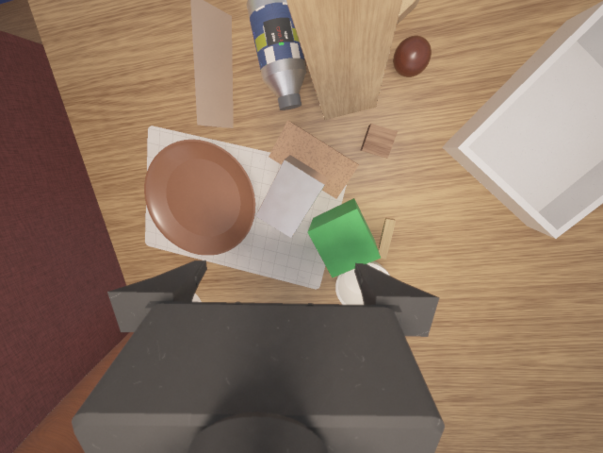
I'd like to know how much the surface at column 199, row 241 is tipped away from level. roughly 23°
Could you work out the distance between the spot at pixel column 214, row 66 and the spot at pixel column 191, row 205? roughly 0.21 meters
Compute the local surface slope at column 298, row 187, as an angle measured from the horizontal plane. roughly 13°
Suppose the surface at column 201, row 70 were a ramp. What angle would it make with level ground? roughly 66°
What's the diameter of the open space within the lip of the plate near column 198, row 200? roughly 0.18 meters
